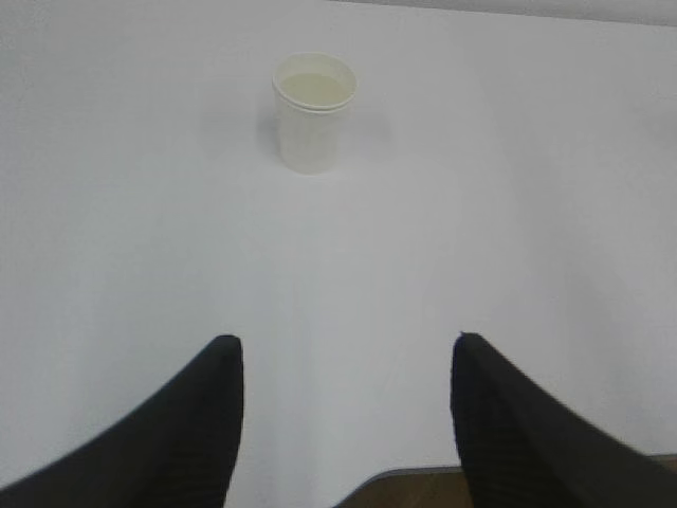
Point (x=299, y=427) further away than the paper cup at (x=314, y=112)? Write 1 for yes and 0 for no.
0
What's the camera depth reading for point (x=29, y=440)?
Approx. 12.5 inches
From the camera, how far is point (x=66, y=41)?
Approx. 21.7 inches
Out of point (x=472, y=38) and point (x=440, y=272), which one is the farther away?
Point (x=472, y=38)
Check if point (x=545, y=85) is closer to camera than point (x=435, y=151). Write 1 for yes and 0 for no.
0
